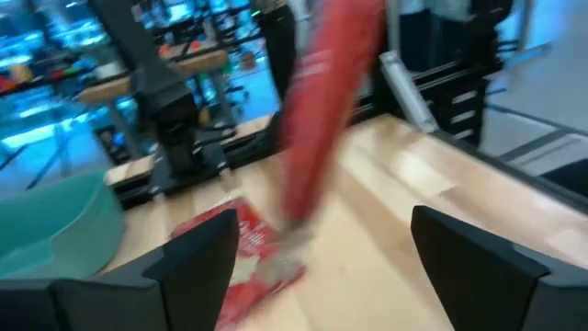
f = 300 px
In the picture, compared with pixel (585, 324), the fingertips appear higher.
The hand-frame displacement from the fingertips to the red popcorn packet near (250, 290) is 2.1 inches to the left, 5.7 inches down and 4.9 inches forward.
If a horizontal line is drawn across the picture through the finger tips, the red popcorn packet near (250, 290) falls below it.
